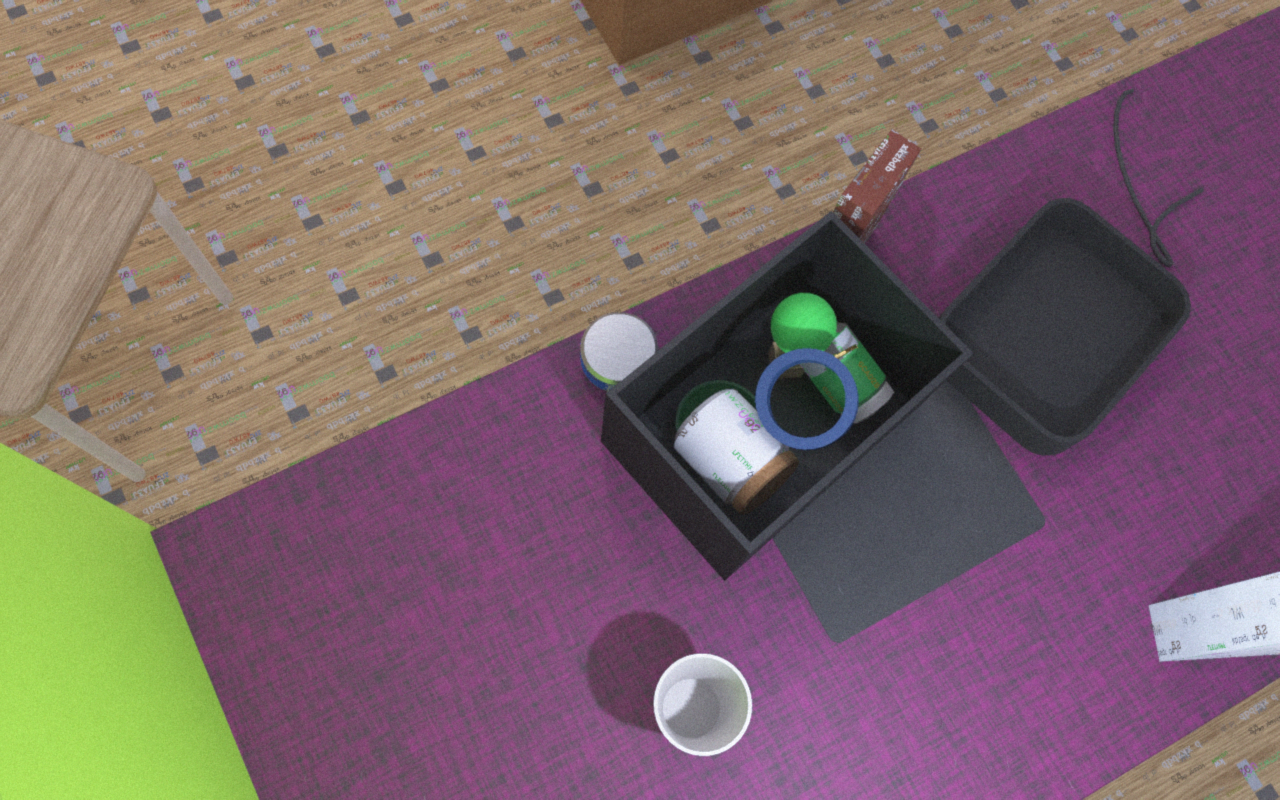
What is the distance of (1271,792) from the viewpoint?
2.027 m

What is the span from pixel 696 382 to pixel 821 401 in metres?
0.141

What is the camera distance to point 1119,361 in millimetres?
1269

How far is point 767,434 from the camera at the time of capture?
1.100 metres

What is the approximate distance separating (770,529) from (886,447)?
268mm

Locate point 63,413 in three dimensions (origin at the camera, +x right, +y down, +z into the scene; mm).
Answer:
(-1091, 26, 2100)

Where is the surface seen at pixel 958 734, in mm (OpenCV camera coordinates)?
(326, 342, 1136)

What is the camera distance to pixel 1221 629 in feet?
3.473

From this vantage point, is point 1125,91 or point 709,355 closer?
point 709,355

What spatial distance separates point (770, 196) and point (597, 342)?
4.039 ft

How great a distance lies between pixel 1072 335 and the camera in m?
1.275

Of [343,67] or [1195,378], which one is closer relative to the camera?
[1195,378]

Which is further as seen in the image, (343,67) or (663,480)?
(343,67)

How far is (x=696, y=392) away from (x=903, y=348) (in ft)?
0.734

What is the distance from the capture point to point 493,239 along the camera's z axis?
226.5cm

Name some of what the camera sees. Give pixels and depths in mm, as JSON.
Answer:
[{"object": "jar", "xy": [860, 371], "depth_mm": 1160}]

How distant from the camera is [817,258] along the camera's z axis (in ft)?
3.909

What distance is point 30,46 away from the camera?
7.654 ft
